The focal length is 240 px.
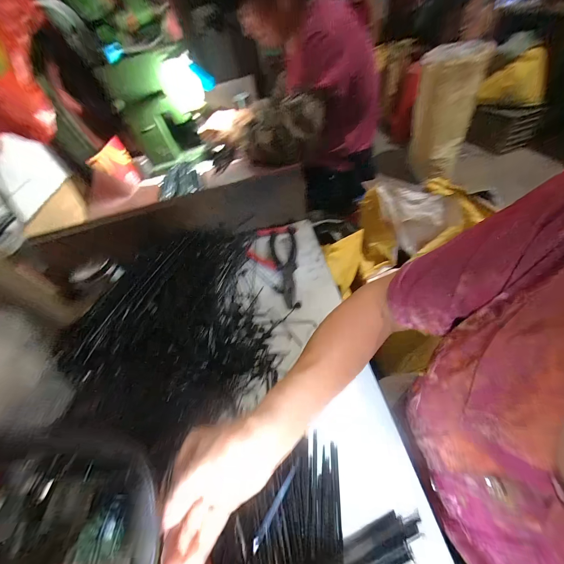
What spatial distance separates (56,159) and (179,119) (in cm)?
34.3

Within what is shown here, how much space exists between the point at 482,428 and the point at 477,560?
0.366ft

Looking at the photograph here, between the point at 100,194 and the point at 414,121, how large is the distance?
1854mm

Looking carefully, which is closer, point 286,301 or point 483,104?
point 286,301

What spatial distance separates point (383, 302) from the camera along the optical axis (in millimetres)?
285

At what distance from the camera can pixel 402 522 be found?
0.732ft

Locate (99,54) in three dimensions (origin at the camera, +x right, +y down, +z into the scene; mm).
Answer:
(-448, -556, 599)

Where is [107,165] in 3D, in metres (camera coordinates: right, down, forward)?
(-0.485, -0.326, 0.683)

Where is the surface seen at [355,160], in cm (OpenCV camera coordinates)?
(23.3, -38.6, 77.9)

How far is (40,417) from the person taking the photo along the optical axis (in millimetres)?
306

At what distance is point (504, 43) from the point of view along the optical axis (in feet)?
4.26

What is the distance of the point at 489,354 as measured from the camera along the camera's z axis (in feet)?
0.57

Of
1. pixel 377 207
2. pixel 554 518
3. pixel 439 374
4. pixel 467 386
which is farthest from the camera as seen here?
pixel 377 207

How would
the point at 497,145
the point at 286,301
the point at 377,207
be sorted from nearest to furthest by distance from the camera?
the point at 286,301
the point at 377,207
the point at 497,145

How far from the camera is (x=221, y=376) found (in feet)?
1.09

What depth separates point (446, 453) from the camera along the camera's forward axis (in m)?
0.21

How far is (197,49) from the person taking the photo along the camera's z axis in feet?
3.45

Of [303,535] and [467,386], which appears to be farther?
[303,535]

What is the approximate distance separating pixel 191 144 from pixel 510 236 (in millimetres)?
912

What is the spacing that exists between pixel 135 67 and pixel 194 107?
0.556ft

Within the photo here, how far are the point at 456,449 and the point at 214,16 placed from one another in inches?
44.56

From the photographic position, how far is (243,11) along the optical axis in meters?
0.54
